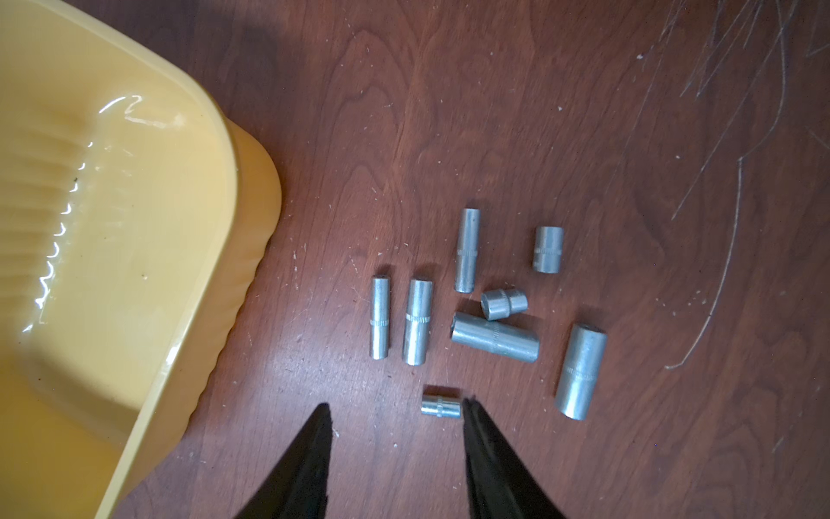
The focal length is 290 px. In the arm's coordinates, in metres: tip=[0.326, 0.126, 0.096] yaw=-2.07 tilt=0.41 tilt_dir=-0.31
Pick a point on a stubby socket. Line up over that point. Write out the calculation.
Stubby socket: at (440, 407)
Going straight down, the gripper lands at: (416, 342)
Gap right in the image ≈ 0.015 m
Gap up in the image ≈ -0.038 m
Image right, in the arm's axes = (cos(yaw), sin(yaw)) = (cos(-2.07), sin(-2.07)) = (-0.479, -0.878)
Image up, in the arm's axes = (-sin(yaw), cos(yaw)) = (0.878, -0.479)
Move = gap right × image right + gap up × image up = 0.015 × (-0.479, -0.878) + (-0.038) × (0.878, -0.479) = (-0.041, 0.005) m
Target = tip + move = (0.326, 0.126) + (-0.041, 0.005) = (0.285, 0.131) m
Length of the move = √((-0.041)² + 0.005²) = 0.041 m
Lined up to begin with (within 0.02 m)? 0.041 ≥ 0.02, so no
